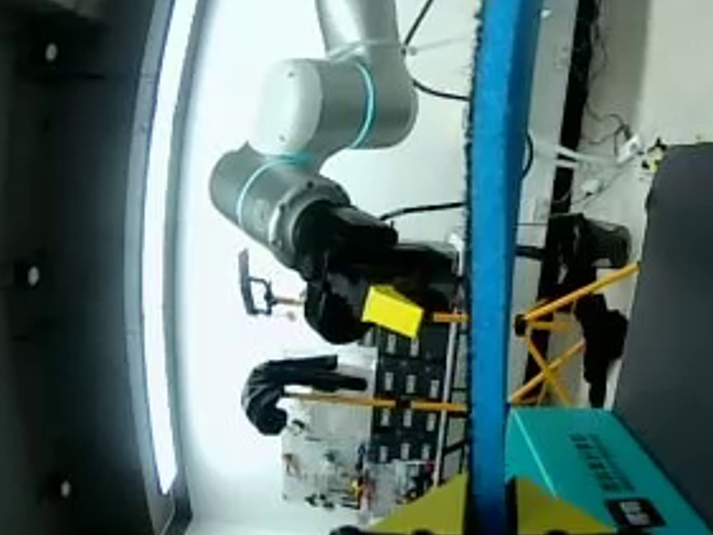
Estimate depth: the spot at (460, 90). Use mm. 2996 mm
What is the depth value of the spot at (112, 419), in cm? 317.5 cm
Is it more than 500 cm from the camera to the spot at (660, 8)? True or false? false
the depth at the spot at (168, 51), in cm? 276.9 cm
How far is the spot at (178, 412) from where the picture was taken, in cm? 356.1 cm
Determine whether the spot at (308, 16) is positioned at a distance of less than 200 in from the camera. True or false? true
